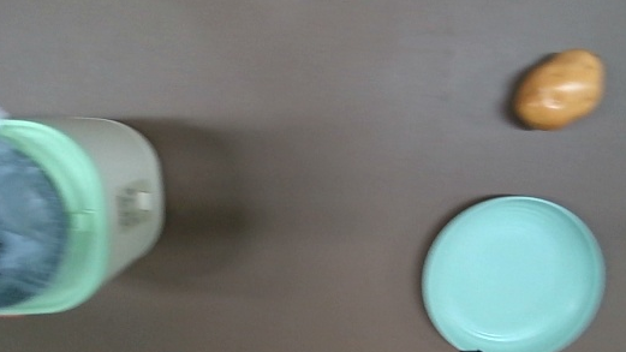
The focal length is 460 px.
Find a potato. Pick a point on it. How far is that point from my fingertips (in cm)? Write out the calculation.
Where the fingertips would meet: at (327, 347), depth ≈ 15.5 cm
Potato: at (562, 90), depth ≈ 45.6 cm
Ahead = object depth - fingertip depth = 45.6 - 15.5 = 30.1 cm
Right of the fingertips ≈ 21.4 cm
Down from the fingertips ≈ -15.0 cm
Total distance = √(ahead² + right² + down²) = √(30.1² + 21.4² + (-15.0)²) = 39.9 cm
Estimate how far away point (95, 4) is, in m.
0.495
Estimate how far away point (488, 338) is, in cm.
54.7
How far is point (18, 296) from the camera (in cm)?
35.7
